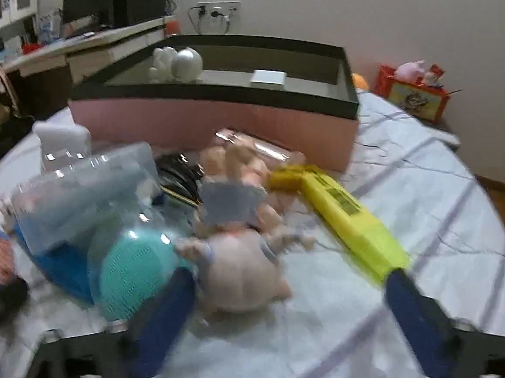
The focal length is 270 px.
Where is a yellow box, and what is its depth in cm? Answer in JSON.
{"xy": [346, 215], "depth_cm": 15.3}
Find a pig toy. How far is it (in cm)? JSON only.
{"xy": [237, 272], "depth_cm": 10.4}
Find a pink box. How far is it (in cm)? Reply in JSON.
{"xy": [216, 120], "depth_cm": 19.0}
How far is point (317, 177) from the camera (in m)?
0.182
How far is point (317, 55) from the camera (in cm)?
34.2
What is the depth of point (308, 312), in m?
0.121
